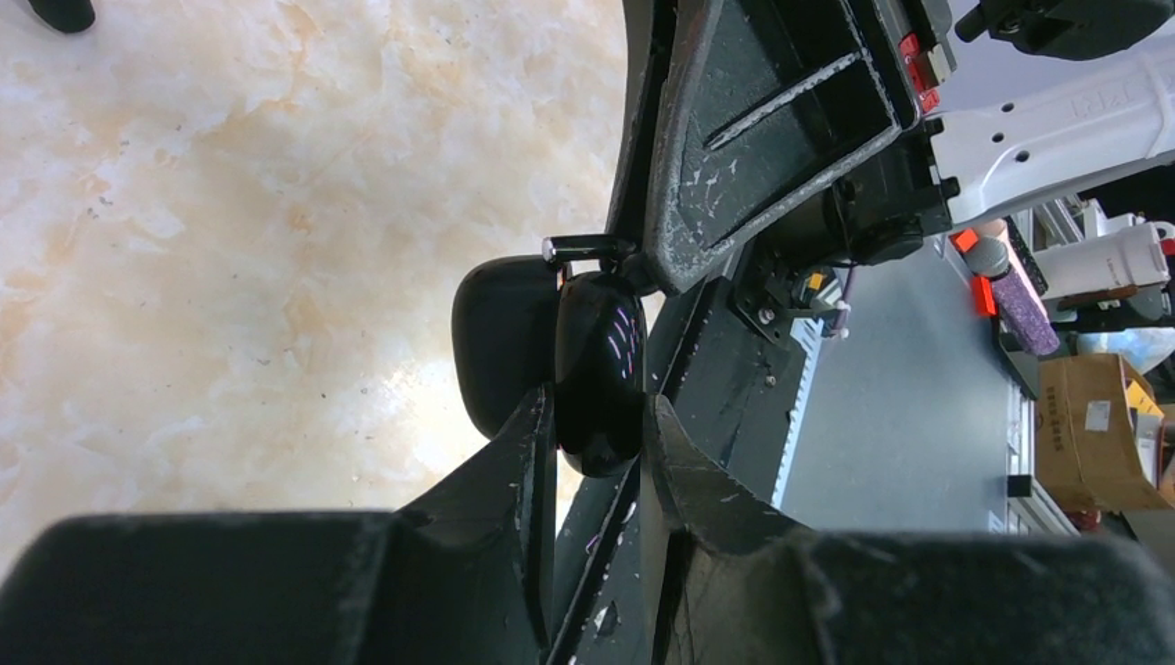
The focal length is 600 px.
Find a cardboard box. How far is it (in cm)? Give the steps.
Pixel: (1091, 474)
Opposite edges: (1105, 355), (1105, 509)
Size in pixels = 509 - 355 = 154 px
Physical size ≈ 69.3 cm
Depth = focal length · physical size / size in pixels = 600 · 69.3 / 154 = 270.0 cm
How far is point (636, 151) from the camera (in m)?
0.15
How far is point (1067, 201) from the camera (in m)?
1.18
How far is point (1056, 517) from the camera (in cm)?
73.4
